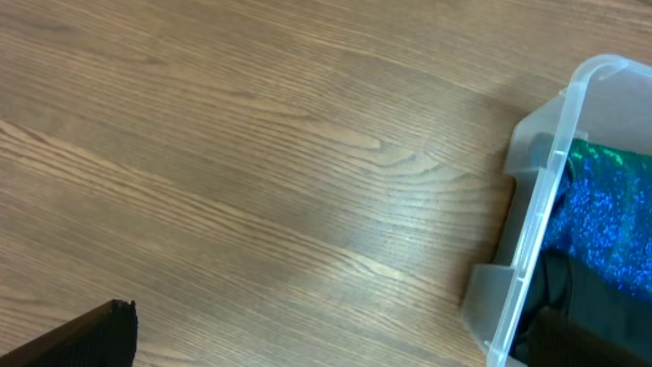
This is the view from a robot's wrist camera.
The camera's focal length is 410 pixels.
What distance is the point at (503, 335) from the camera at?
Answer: 0.293 m.
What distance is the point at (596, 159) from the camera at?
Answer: 0.381 m.
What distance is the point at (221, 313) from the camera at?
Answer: 0.430 m.
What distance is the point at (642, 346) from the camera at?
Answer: 0.339 m.
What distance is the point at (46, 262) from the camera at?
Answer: 0.435 m.
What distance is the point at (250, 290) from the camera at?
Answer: 0.431 m.
